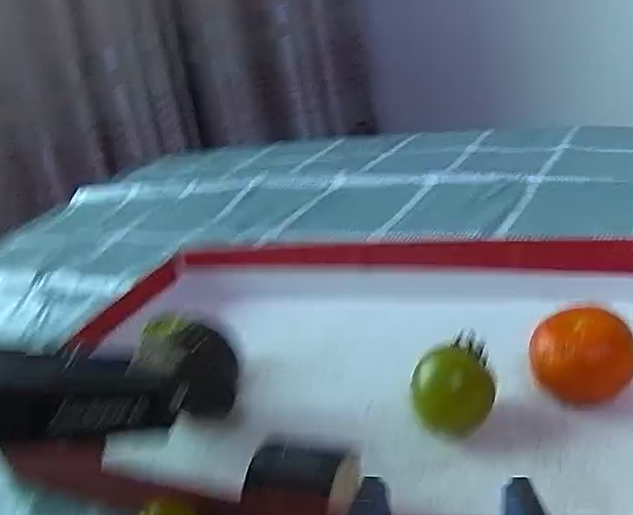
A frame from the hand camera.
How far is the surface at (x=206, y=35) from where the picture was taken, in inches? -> 46.6 in
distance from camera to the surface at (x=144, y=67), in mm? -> 1107 mm
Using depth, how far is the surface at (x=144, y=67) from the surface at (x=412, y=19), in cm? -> 56.7 cm
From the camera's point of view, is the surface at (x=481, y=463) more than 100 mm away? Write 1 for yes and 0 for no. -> 1
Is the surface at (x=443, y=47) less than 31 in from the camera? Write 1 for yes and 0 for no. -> 0
